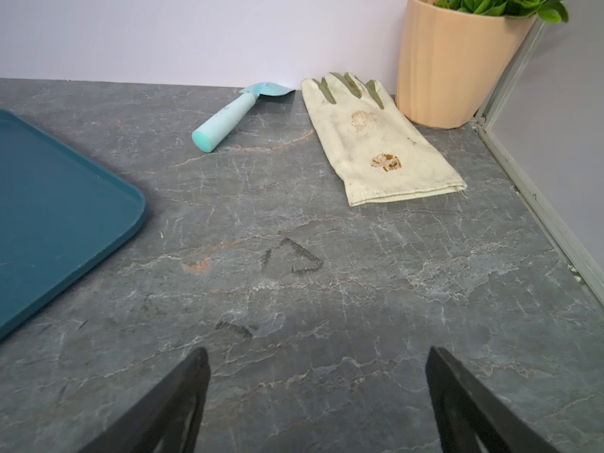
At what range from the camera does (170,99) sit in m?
0.384

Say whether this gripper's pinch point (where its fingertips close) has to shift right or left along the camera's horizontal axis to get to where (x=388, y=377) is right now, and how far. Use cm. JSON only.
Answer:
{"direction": "right", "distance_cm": 4.8}

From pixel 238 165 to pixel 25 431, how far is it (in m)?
0.229

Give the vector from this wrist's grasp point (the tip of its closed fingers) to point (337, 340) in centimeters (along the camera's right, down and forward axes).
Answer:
(1.8, 2.3, 7.6)

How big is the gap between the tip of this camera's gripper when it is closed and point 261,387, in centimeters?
8.0

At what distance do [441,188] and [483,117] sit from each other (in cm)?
21.0

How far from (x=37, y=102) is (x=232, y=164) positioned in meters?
0.322

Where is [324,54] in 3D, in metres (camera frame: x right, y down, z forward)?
(0.033, -0.229, 0.355)

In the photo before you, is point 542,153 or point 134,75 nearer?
point 542,153

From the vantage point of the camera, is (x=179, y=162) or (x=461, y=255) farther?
(x=179, y=162)

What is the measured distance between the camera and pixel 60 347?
0.173 meters

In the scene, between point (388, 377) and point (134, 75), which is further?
point (134, 75)

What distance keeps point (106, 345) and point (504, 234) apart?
32.4 cm

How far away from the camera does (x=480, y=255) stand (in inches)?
8.29

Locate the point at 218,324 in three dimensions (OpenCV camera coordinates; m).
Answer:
(-0.057, 0.063, 0.181)

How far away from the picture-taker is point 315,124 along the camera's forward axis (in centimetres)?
32.7

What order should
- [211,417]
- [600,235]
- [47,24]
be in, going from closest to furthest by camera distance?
[211,417], [600,235], [47,24]

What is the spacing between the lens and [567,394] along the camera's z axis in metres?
0.148

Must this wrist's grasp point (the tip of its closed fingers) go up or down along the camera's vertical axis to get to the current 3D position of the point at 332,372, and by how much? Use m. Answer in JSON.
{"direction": "down", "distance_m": 0.037}

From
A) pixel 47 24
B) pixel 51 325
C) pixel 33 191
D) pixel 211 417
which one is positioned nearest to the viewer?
pixel 211 417

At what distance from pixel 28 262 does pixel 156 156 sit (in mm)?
140

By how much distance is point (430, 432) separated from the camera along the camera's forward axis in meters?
0.140

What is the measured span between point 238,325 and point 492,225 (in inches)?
9.43

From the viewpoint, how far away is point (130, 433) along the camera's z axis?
0.217ft

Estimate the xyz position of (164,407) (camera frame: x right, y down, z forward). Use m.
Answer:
(-0.039, 0.048, 0.077)

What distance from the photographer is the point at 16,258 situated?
21.2 centimetres

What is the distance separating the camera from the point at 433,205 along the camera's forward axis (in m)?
0.244
